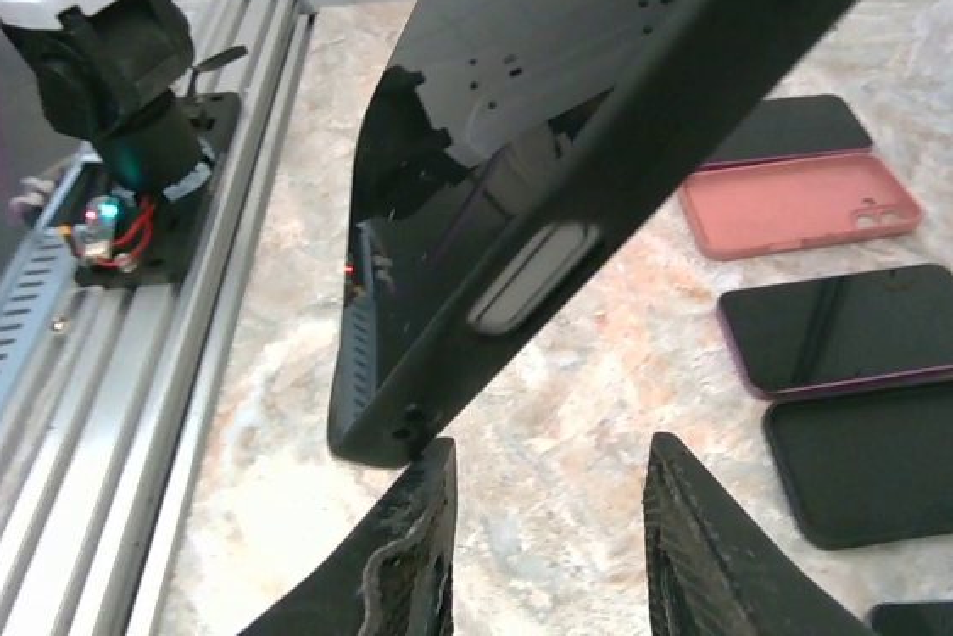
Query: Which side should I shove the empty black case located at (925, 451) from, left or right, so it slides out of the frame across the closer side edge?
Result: left
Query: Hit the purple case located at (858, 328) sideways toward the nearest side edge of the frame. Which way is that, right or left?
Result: right
